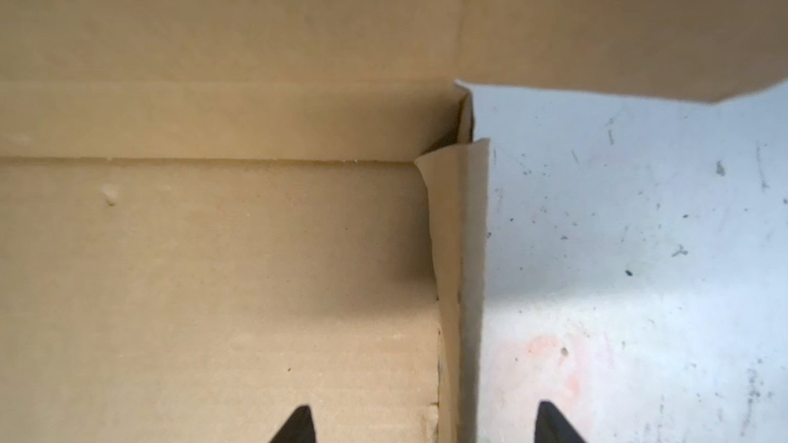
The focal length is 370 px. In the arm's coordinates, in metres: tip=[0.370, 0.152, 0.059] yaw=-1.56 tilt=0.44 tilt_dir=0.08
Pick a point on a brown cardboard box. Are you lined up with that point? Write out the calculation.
Brown cardboard box: pixel (167, 293)
Going straight down, the gripper lands at: (420, 349)
Gap right in the picture ≈ -0.095 m
Gap up in the picture ≈ 0.021 m
Picture right, in the arm's axes = (cos(yaw), sin(yaw)) = (cos(-1.56), sin(-1.56)) = (0.011, -1.000)
Picture up, in the arm's axes = (-sin(yaw), cos(yaw)) = (1.000, 0.011)
Move = gap right × picture right + gap up × picture up = -0.095 × (0.011, -1.000) + 0.021 × (1.000, 0.011) = (0.020, 0.095) m
Goal = tip + move = (0.370, 0.152) + (0.020, 0.095) = (0.390, 0.247) m
Length of the move = √(0.020² + 0.095²) = 0.097 m
Lined up (within 0.02 m)? 0.097 ≥ 0.02, so no
